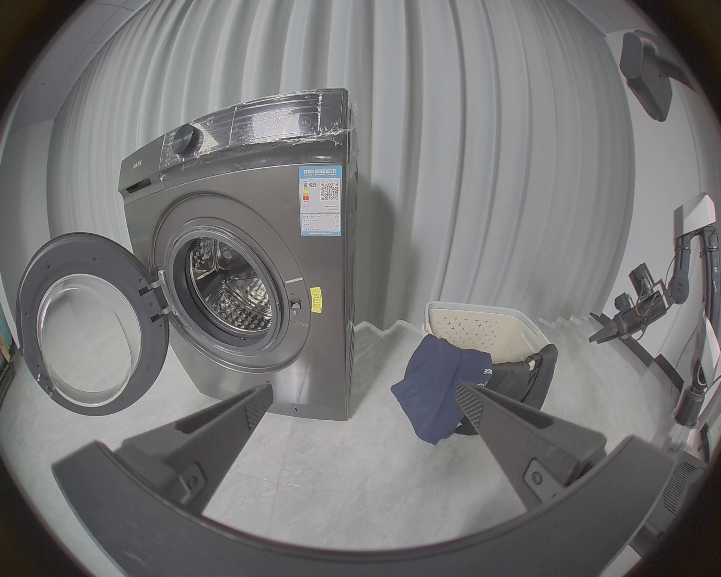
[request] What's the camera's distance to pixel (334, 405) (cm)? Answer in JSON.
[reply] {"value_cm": 51.7}
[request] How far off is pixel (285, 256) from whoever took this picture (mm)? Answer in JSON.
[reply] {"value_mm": 330}
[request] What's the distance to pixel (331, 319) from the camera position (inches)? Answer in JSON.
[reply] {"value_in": 14.9}
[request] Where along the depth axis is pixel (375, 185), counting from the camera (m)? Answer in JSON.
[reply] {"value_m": 0.773}
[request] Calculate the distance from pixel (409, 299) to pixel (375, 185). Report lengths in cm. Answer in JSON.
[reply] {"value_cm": 59.7}
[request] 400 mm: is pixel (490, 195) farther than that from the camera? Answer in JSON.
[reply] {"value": true}
